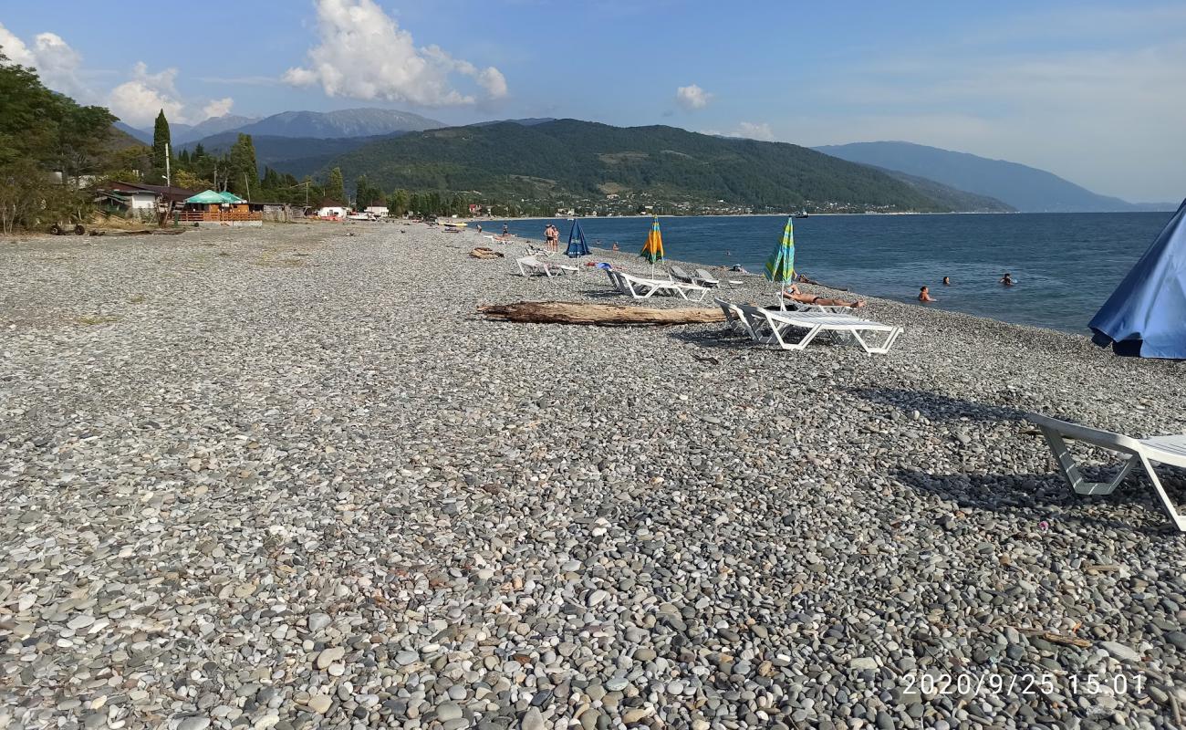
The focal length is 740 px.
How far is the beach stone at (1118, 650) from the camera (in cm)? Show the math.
Endpoints: (1099, 643), (1141, 660)
True size ≈ 22.9 cm
Size in pixels = √((1141 − 1099)² + (660 − 643)²) = 45 px
Distance from the camera = focal length × true size / size in pixels = 740 × 22.9 / 45 = 376.6 cm
